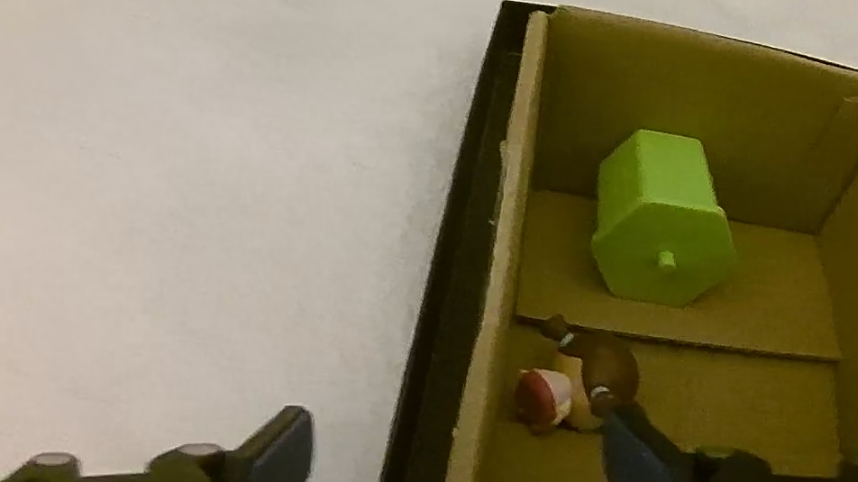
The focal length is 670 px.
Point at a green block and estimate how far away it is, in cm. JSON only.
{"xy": [662, 218], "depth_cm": 21.8}
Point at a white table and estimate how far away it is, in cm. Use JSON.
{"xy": [108, 155], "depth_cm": 30.8}
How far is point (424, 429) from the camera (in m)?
0.224
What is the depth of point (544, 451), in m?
0.213
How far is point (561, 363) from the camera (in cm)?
21.6
